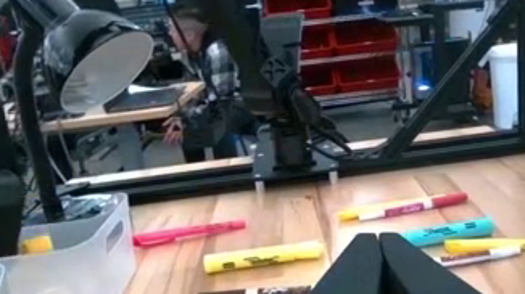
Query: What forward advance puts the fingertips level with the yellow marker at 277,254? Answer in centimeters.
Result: 37.2
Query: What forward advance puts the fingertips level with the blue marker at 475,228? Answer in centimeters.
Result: 38.8
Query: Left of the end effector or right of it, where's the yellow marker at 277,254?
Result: left
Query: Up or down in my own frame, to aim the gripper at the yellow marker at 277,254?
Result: down
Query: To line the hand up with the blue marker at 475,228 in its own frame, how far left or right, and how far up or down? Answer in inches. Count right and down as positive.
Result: 5.3, 7.3
